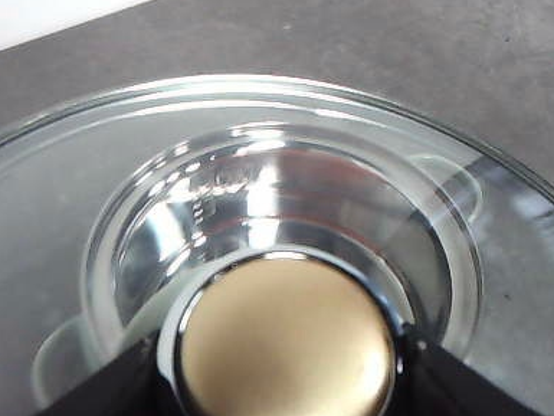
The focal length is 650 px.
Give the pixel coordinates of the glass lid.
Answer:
[0, 288]

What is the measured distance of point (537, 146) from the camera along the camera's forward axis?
2.154ft

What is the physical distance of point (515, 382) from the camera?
441 millimetres

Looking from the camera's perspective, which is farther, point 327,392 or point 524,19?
point 524,19

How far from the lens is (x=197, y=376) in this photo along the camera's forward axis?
10.6 centimetres

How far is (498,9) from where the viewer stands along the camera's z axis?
0.810 meters

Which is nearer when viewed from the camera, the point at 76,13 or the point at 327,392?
the point at 327,392

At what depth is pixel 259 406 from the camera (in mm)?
104

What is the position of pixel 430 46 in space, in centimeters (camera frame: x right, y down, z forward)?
(17.9, -18.7, 76.1)

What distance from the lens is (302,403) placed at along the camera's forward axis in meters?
0.105

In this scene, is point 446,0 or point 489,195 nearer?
point 489,195

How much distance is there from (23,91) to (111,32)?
13.3 cm

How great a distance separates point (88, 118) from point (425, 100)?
554 millimetres

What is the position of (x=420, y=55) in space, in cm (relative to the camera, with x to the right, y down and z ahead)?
(16.5, -17.5, 75.1)

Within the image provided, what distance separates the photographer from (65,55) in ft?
2.428

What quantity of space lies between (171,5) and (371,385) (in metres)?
0.770

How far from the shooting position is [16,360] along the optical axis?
1.395ft

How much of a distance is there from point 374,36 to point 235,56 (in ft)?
0.552
